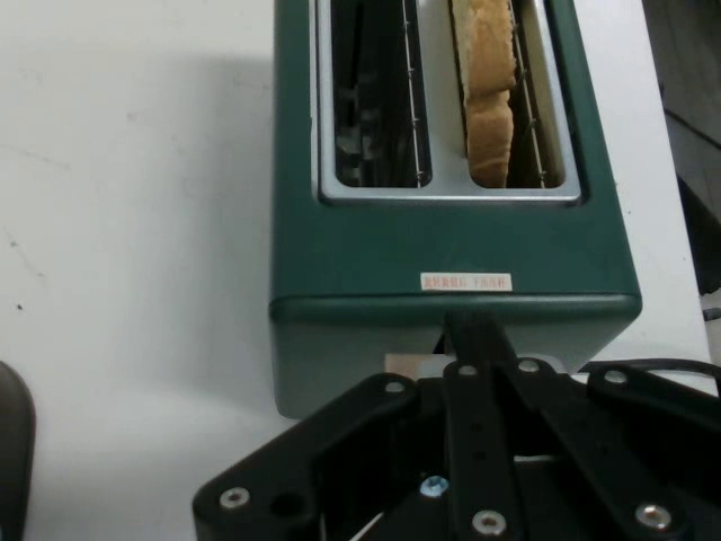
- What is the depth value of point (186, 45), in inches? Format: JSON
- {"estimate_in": 18.3}
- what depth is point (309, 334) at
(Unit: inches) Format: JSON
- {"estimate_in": 9.0}
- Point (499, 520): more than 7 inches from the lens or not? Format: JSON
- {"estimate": false}
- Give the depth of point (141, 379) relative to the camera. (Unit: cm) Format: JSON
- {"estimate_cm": 36.3}
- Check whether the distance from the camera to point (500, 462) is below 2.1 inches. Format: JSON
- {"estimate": false}
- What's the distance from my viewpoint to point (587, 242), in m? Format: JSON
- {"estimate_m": 0.234}
